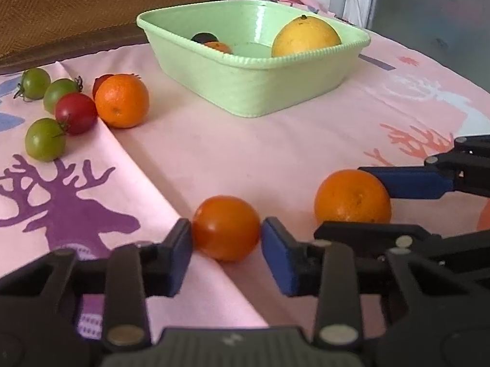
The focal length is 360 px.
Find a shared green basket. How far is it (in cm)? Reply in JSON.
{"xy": [252, 96], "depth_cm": 25.6}
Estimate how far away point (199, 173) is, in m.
0.21
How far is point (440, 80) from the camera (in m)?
0.39
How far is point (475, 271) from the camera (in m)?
0.10
